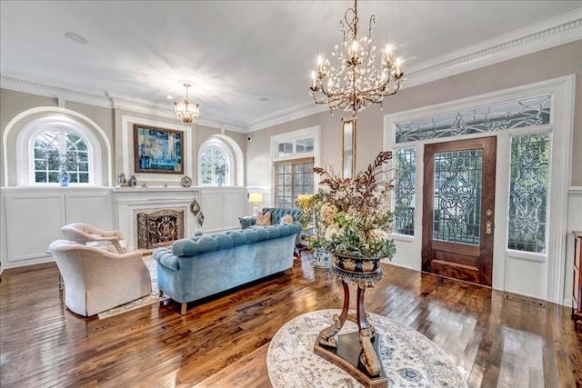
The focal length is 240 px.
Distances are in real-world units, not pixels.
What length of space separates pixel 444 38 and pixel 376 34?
0.91 metres

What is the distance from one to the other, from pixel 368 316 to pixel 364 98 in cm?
244

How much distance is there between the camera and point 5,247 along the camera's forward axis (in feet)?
13.6

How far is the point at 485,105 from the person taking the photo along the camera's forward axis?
3412 mm

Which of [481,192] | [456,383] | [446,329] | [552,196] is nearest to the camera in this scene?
[456,383]

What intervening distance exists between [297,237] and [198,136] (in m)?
3.92

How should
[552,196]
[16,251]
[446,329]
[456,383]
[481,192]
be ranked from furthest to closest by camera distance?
[16,251] → [481,192] → [552,196] → [446,329] → [456,383]

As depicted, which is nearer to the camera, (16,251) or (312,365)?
(312,365)

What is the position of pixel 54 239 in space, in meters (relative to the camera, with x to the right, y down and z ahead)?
(-4.46, 0.86, 4.55)

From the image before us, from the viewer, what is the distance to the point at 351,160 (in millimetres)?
4941

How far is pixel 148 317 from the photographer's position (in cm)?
268

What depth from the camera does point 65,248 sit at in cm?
250

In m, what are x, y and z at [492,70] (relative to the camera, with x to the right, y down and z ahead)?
(2.78, -1.71, 3.34)

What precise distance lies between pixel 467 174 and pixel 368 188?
2.72m

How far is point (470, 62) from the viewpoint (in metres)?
3.46

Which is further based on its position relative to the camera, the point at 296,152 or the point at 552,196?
the point at 296,152

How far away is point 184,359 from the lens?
6.67 feet

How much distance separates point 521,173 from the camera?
3.20 meters

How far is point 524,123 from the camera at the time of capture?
10.4ft

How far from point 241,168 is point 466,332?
260 inches

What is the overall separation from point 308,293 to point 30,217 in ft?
16.8

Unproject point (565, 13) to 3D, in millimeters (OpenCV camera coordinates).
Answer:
(3061, -2021, 2701)

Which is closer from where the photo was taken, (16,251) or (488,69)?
(488,69)
